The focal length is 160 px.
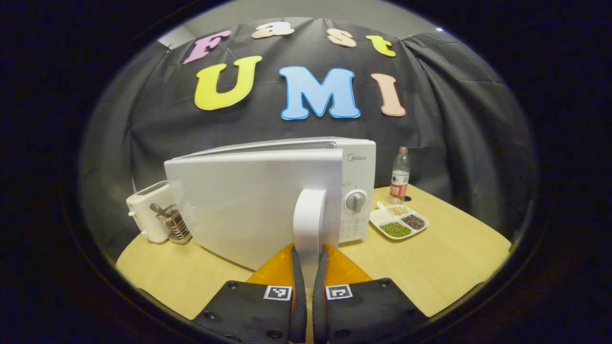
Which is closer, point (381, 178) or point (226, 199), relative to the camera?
point (226, 199)

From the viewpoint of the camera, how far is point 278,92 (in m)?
0.579

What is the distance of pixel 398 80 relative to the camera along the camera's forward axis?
63.9 centimetres

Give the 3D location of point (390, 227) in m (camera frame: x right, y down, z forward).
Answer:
(0.239, 0.171, 0.362)

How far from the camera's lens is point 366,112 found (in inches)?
25.75

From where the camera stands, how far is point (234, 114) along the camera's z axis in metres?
0.563

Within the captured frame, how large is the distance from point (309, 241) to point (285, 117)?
610 mm

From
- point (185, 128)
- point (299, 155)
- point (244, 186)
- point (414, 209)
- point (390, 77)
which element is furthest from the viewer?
point (390, 77)

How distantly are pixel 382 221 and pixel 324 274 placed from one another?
1.255 ft

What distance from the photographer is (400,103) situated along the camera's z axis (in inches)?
26.08

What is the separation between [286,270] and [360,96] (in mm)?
804

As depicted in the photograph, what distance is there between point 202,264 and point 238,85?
0.761m

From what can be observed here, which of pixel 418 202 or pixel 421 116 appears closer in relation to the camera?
pixel 418 202

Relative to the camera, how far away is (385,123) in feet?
2.204

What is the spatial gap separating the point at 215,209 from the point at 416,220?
1.700ft

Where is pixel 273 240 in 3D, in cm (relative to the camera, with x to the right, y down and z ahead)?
(-4.2, 9.6, 17.6)

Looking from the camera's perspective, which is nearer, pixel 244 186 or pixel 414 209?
pixel 244 186

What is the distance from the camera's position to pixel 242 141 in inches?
23.90

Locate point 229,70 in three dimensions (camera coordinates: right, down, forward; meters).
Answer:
(-0.373, -0.573, 0.509)

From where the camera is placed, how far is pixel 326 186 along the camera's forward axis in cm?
13.9

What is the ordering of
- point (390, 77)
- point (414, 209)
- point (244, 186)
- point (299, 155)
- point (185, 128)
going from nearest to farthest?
point (299, 155)
point (244, 186)
point (414, 209)
point (185, 128)
point (390, 77)

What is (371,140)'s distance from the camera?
679 millimetres

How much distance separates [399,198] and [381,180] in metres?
0.245
